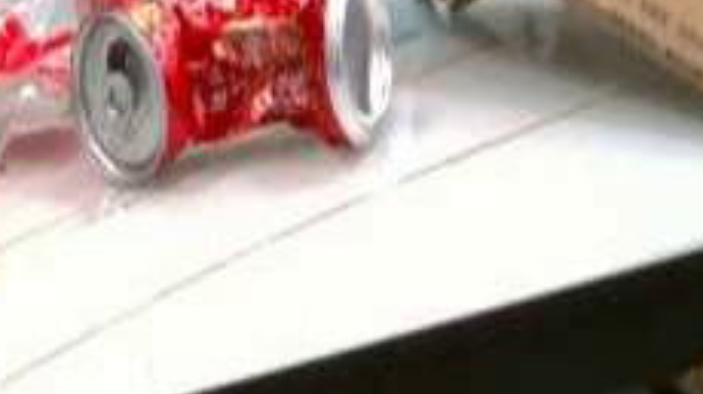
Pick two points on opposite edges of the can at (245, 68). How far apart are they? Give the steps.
True span ≈ 12.9 cm
Opposite edges: (76, 85), (389, 55)
Apparent span = √((389 − 76)² + (85 − 55)²) = 314 px
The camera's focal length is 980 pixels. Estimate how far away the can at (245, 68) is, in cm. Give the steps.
Distance from the camera = focal length × true span / apparent span = 980 × 12.9 / 314 = 40.3 cm
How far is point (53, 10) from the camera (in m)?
0.482
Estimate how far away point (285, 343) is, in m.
0.301
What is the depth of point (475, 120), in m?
0.403
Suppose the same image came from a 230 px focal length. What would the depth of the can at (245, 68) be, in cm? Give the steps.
Distance from the camera = focal length × true span / apparent span = 230 × 12.9 / 314 = 9.4 cm
